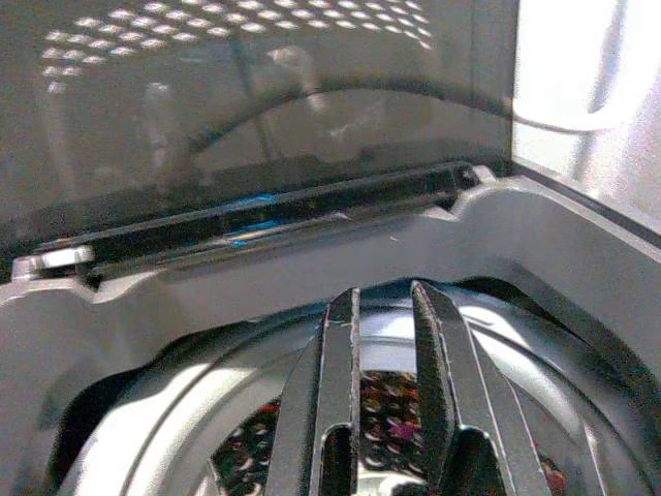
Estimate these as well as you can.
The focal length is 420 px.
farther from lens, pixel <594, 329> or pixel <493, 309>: pixel <493, 309>
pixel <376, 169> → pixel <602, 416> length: 0.279 metres
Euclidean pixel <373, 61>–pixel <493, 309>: 0.254 metres
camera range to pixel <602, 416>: 0.346 metres
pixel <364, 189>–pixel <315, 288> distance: 0.095 metres
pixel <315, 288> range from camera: 0.366 metres
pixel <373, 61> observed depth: 0.319 metres
